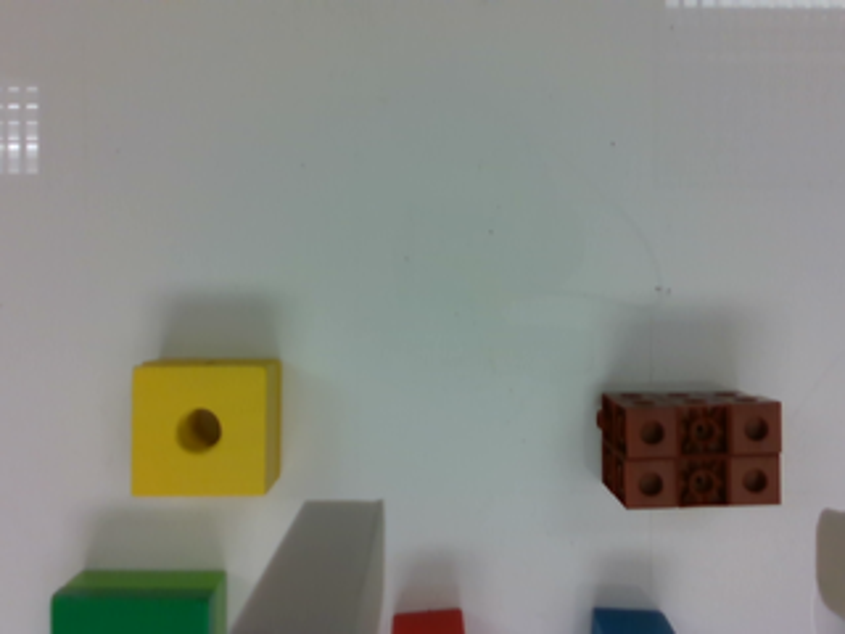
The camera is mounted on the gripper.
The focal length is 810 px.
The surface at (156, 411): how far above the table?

3.0 centimeters

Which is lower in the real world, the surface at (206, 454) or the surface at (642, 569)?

the surface at (642, 569)

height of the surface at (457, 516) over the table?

0.0 centimeters

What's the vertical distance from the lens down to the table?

33.1 centimeters

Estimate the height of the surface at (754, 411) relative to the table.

3.6 centimeters

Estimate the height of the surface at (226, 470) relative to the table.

3.0 centimeters

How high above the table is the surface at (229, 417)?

3.0 centimeters

